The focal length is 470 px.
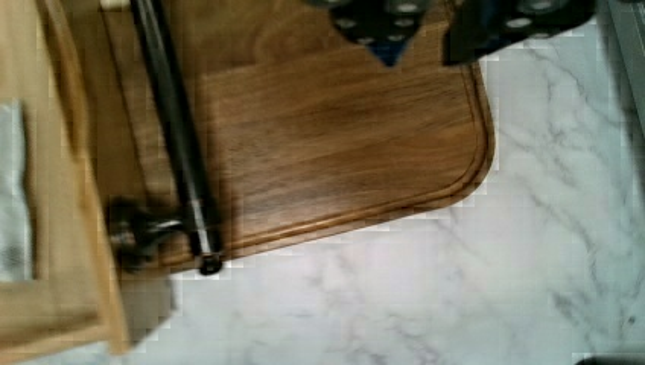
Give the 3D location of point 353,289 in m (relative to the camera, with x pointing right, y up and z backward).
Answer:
(0.020, -0.092, -0.384)

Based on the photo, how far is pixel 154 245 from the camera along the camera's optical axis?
0.994ft

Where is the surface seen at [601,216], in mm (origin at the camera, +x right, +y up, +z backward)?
(227, -33, -394)

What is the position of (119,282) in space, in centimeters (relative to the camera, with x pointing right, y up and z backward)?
(-12.5, -6.2, -28.0)

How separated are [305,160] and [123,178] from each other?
134 millimetres

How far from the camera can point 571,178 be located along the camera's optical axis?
395mm

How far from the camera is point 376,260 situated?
15.19 inches

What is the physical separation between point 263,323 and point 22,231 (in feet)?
0.623

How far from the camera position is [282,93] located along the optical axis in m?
0.383

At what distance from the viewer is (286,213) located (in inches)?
14.78

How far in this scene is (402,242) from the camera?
387 mm

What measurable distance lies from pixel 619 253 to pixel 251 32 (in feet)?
1.170

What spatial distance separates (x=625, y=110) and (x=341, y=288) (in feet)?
0.932

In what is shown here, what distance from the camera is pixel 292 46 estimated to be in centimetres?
38.6

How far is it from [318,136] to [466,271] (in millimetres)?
165

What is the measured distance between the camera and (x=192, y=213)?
30.2 cm

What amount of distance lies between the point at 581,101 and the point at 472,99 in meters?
0.097

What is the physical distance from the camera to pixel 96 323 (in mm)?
281
